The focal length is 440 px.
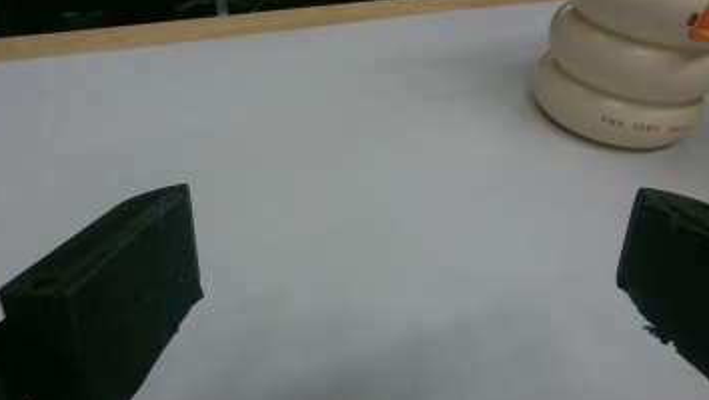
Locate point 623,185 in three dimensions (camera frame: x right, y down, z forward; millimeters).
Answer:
(151, -8, 238)

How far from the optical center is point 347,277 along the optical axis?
18.8cm

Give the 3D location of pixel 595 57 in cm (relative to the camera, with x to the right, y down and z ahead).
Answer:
(13.3, -7.9, 23.2)

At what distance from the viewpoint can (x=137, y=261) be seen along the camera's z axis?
0.07 m

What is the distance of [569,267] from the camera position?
0.20 m

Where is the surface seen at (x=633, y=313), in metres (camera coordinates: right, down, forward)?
(0.117, 0.047, 0.179)

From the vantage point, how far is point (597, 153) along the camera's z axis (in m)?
0.26

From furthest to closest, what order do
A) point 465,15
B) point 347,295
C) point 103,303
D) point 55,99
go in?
point 465,15 → point 55,99 → point 347,295 → point 103,303

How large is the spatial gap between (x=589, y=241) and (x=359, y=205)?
0.11 metres

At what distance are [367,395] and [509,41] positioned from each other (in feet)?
1.08

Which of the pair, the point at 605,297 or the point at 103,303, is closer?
the point at 103,303

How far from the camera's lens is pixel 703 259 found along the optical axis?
0.232 ft

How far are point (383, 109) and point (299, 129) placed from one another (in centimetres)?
5.8

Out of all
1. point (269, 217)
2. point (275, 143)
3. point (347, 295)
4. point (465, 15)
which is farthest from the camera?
point (465, 15)

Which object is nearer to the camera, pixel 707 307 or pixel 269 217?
pixel 707 307

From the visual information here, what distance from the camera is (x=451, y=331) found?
0.561 ft

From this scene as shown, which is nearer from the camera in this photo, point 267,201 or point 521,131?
point 267,201

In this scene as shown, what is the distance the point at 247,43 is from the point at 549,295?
0.940 feet

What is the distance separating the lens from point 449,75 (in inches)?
12.63

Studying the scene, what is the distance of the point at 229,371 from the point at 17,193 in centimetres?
14.8

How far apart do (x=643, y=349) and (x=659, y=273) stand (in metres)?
0.11

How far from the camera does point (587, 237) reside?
209mm

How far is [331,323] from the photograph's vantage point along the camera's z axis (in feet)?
0.56
